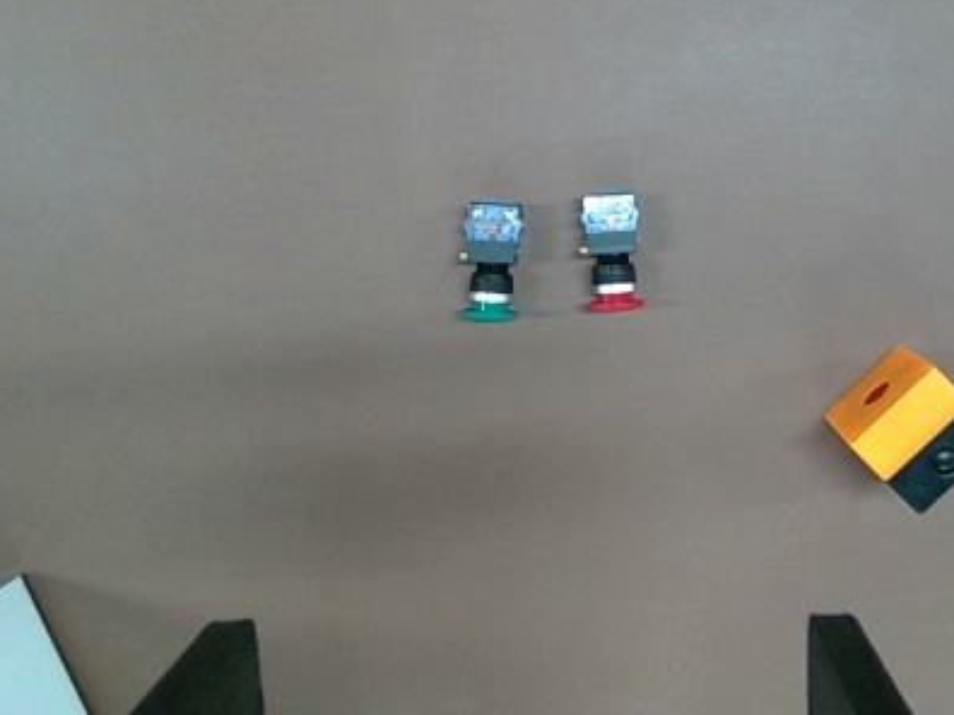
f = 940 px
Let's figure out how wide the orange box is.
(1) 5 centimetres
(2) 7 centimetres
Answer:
(2) 7 centimetres
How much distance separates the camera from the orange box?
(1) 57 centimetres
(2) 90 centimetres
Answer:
(1) 57 centimetres
